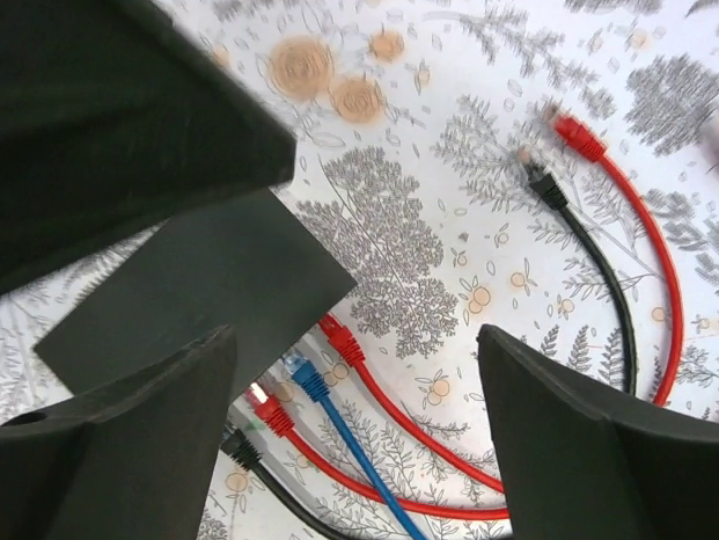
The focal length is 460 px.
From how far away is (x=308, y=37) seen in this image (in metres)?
0.285

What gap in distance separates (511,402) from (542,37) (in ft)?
0.838

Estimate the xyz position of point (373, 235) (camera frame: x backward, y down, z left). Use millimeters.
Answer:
(-277, -21, -9)

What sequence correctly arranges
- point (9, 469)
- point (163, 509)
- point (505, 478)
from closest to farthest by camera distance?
1. point (9, 469)
2. point (163, 509)
3. point (505, 478)

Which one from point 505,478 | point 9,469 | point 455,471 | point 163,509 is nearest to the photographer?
point 9,469

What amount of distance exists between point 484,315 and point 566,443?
7.57 inches

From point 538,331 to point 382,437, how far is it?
0.113 metres

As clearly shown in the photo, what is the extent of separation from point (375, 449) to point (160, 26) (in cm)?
25.1

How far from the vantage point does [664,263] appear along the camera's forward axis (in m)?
0.270

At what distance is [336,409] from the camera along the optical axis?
10.70 inches

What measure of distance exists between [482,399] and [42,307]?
0.274m

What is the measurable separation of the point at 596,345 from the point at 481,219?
0.338 ft

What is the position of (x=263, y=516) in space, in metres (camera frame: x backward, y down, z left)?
(-0.269, 0.148, 0.058)

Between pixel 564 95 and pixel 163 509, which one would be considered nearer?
pixel 163 509

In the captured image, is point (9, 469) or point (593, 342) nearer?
point (9, 469)

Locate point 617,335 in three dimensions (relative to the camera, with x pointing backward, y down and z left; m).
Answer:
(-0.271, 0.040, -0.156)

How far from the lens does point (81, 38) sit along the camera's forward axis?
63 millimetres

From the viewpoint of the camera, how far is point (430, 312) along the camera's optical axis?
0.274m

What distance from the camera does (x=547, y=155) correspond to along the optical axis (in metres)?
0.278

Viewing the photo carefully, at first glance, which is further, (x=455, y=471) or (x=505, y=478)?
(x=455, y=471)

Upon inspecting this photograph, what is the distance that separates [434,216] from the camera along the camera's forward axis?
0.909ft

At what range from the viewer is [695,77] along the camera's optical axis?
279 millimetres

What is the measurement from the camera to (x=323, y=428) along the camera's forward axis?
271 mm
